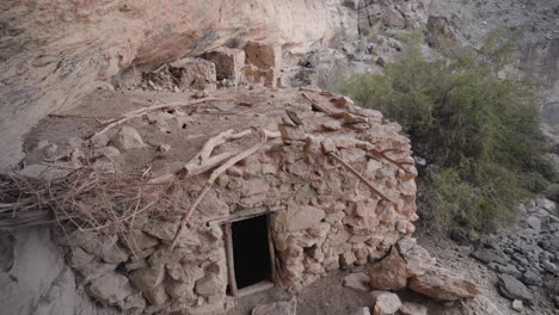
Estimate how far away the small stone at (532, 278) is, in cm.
464.8
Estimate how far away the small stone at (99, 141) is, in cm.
252.1
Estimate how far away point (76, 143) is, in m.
2.447
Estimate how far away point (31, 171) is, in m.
1.832
